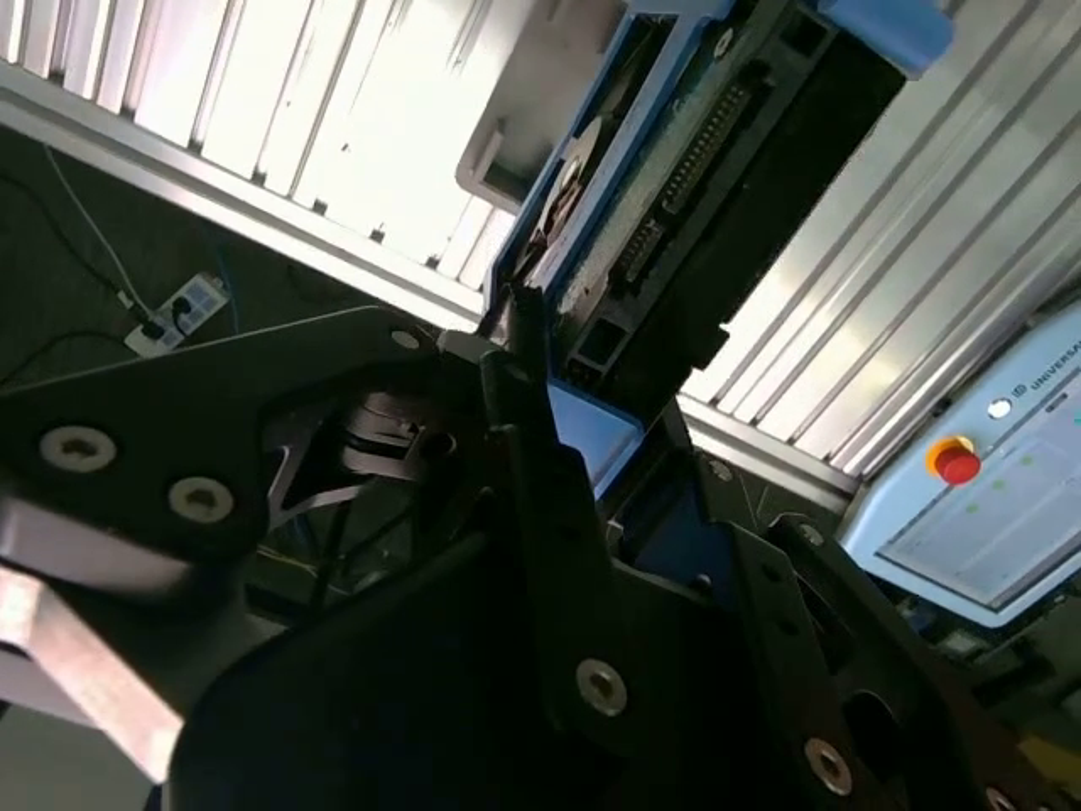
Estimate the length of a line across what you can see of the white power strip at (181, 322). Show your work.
True size: about 7.8 cm
Edge pixels: (164, 303), (192, 334)
Apparent size = sqrt((192 - 164)^2 + (334 - 303)^2) = 42 px
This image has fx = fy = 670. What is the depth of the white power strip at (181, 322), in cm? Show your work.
Depth = focal length * true size / apparent size = 670 * 7.8 / 42 = 124.4 cm
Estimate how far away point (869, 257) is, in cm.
46.5
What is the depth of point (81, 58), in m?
0.380
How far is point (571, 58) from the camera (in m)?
0.387
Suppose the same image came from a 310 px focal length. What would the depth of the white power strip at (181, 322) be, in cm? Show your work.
Depth = focal length * true size / apparent size = 310 * 7.8 / 42 = 57.6 cm
